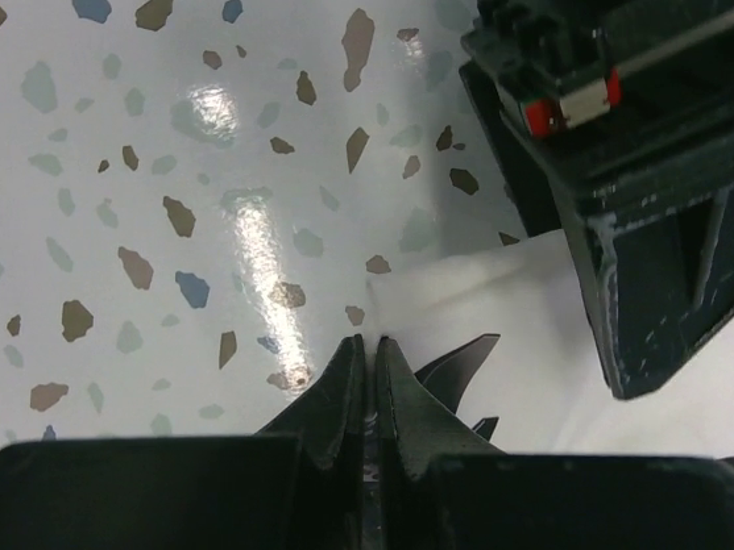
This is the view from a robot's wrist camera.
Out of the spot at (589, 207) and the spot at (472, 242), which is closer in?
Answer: Between the spot at (589, 207) and the spot at (472, 242), the one closer to the camera is the spot at (589, 207).
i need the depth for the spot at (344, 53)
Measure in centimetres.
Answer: The estimated depth of the spot at (344, 53) from the camera is 21.2 cm.
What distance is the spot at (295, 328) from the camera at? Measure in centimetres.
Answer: In this image, the depth of the spot at (295, 328) is roughly 23.3 cm.
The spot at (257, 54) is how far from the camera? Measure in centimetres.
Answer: From the viewpoint of this photo, the spot at (257, 54) is 21.3 cm away.
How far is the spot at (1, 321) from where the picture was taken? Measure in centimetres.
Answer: The distance between the camera and the spot at (1, 321) comes out to 23.5 cm.
